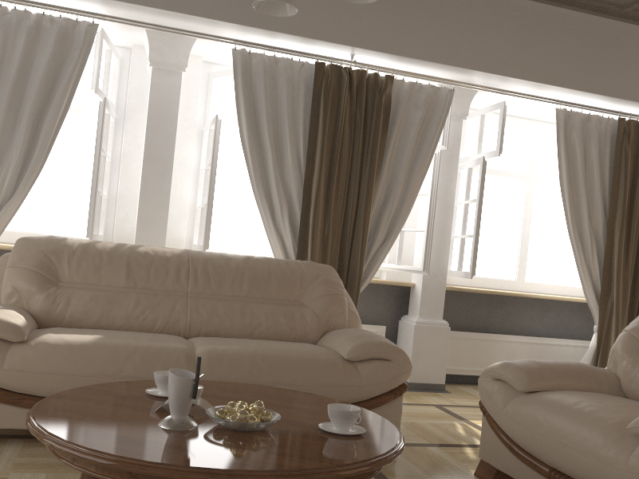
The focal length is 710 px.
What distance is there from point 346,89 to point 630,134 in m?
2.26

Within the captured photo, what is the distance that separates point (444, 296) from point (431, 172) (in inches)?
37.7

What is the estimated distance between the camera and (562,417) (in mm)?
2637

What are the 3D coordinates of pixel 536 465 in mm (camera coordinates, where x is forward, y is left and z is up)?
(2754, -856, -891)

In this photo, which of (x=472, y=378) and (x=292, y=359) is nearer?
(x=292, y=359)

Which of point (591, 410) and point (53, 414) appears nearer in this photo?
point (53, 414)

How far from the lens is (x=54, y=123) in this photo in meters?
4.26

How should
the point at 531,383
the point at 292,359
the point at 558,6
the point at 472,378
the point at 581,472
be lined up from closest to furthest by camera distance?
the point at 581,472 < the point at 531,383 < the point at 292,359 < the point at 558,6 < the point at 472,378

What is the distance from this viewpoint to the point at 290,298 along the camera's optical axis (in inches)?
153

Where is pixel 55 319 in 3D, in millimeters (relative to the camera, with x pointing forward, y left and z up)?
(3458, 1290, -390)

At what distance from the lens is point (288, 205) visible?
472cm

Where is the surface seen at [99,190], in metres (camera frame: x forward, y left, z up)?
(4.80, 1.49, 0.33)

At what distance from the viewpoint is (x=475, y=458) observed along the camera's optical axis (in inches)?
138

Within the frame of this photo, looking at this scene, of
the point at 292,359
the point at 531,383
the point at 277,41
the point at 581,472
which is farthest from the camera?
the point at 277,41

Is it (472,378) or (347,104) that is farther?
(472,378)

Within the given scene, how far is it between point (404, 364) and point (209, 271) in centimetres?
116

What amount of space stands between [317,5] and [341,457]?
3.36m

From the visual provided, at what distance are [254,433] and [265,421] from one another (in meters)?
0.07

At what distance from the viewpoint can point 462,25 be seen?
482cm

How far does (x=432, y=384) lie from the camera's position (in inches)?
209

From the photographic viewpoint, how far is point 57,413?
81.6 inches

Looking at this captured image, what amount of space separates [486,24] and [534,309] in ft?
8.12

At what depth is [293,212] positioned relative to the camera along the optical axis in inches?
186
